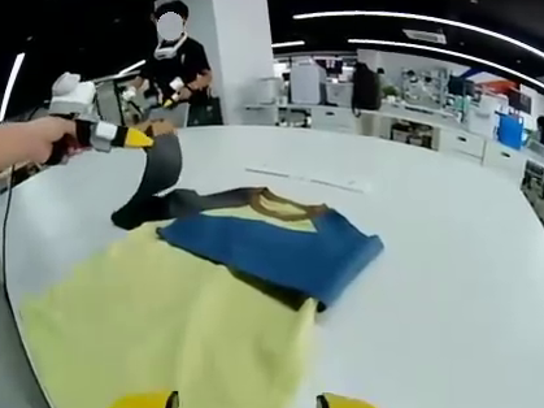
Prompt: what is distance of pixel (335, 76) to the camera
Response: 478.5 centimeters

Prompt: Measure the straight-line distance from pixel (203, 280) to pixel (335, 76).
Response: 534.6 centimeters

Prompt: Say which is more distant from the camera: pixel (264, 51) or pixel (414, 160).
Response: pixel (264, 51)

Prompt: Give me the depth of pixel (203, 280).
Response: 28.8 centimeters

